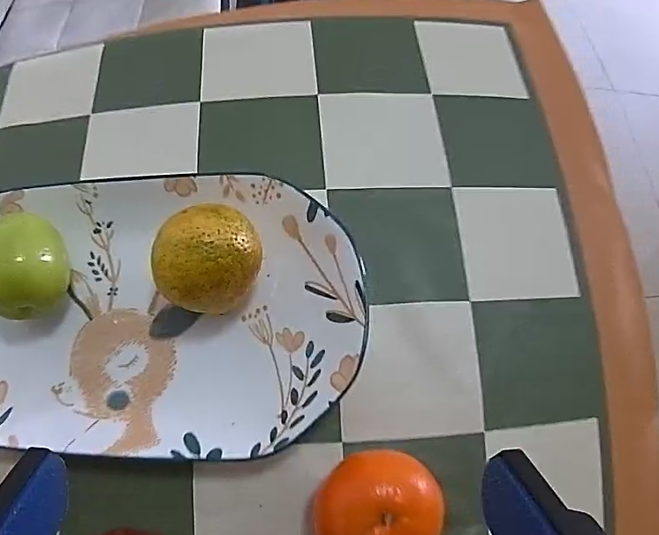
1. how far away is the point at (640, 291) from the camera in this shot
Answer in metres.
The camera is 0.312 m from the point at (640, 291).
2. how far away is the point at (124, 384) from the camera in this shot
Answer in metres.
The camera is 0.274 m from the point at (124, 384).
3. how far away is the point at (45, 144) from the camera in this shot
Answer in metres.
The camera is 0.337 m from the point at (45, 144).
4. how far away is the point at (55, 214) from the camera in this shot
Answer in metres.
The camera is 0.298 m from the point at (55, 214).
